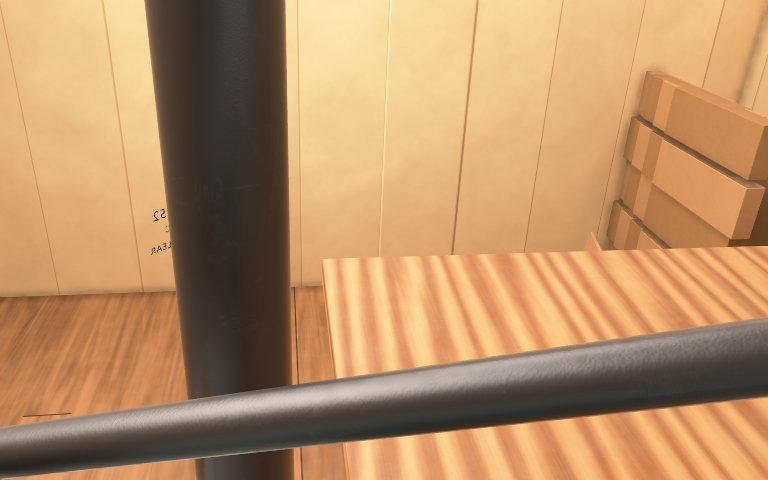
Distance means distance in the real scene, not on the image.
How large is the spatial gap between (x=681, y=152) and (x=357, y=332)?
155.0 cm

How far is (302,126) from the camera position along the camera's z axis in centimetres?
229.0

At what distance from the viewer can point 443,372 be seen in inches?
5.59

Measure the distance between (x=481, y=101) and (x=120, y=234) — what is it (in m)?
1.393

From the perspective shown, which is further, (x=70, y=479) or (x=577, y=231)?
(x=577, y=231)

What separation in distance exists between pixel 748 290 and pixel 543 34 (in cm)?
137.1

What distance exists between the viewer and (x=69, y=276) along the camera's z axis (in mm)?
2415

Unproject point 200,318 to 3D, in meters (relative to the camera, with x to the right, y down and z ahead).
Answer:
(-0.080, 0.034, 0.283)

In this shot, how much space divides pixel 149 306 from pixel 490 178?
53.52 inches

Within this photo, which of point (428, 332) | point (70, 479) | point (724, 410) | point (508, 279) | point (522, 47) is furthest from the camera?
point (522, 47)

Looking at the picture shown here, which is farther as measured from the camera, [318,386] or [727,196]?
[727,196]

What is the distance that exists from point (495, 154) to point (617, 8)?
2.127 feet

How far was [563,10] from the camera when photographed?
2.241m

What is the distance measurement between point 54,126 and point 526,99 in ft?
5.347

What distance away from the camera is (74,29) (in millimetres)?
2048

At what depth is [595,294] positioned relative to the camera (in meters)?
1.126

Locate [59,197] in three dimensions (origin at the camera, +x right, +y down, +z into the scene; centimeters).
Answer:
(-113.4, -14.8, 227.8)

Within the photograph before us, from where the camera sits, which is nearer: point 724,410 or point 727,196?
point 724,410

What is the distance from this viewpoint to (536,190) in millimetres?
2535

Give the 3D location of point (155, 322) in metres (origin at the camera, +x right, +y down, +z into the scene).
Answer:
(-0.810, 0.292, 2.311)

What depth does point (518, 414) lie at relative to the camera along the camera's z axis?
13.4 cm

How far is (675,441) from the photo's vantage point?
0.809 metres

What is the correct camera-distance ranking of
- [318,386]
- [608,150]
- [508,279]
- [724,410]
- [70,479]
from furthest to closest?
[608,150] → [70,479] → [508,279] → [724,410] → [318,386]
